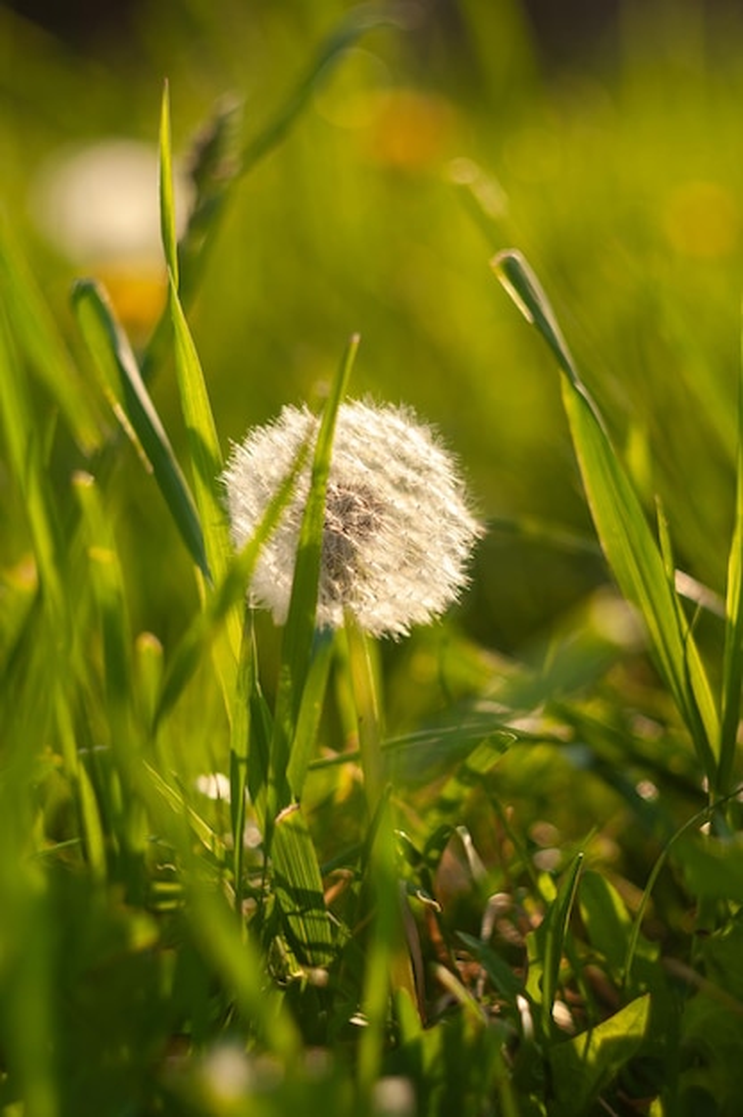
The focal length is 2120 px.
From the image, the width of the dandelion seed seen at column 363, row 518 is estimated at four centimetres.
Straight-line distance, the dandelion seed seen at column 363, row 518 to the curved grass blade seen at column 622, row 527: four centimetres.
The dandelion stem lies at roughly thirty-one centimetres from the camera.
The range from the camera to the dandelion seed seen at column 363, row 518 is thirty-one centimetres.
